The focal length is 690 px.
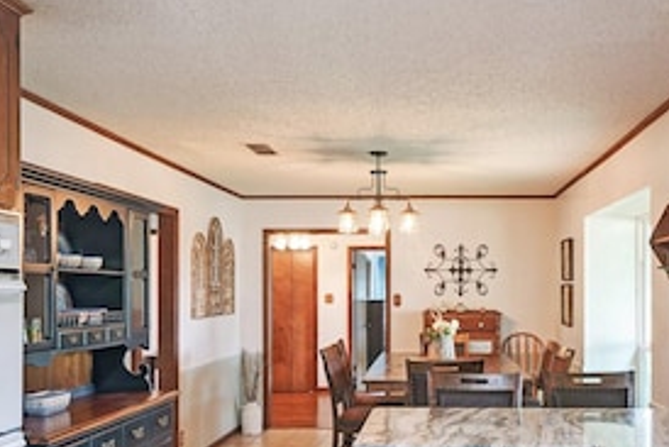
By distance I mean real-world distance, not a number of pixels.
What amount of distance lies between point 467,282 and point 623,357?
6.55 ft

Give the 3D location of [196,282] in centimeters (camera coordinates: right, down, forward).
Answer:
(-108, 51, 591)

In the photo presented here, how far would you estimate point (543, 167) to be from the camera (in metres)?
5.32

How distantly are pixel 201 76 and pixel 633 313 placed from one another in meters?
3.71

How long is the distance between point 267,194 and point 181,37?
13.6 feet

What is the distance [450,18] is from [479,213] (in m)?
4.47

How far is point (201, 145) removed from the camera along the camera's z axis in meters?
4.87

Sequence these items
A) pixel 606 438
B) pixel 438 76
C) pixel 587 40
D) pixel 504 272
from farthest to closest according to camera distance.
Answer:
pixel 504 272, pixel 438 76, pixel 587 40, pixel 606 438

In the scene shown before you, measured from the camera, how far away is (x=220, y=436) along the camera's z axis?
21.2 ft

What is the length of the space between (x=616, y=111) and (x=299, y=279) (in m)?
6.75

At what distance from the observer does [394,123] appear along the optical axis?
4097 mm

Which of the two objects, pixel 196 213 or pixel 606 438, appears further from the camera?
pixel 196 213

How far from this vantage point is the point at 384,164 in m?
5.42

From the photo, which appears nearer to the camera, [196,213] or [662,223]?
[662,223]

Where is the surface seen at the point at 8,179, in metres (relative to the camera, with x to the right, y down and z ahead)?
(-1.08, -0.13, 2.63)

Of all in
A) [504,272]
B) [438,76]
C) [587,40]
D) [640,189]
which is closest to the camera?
[587,40]

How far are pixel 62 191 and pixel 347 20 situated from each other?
179 cm

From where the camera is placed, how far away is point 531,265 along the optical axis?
6726 millimetres

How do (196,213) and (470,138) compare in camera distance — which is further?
(196,213)

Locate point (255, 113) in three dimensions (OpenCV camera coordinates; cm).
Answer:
(-40, -58, 401)

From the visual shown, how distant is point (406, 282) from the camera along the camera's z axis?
6.95m

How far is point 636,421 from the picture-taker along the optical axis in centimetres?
262

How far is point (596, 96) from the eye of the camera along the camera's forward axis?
342 centimetres
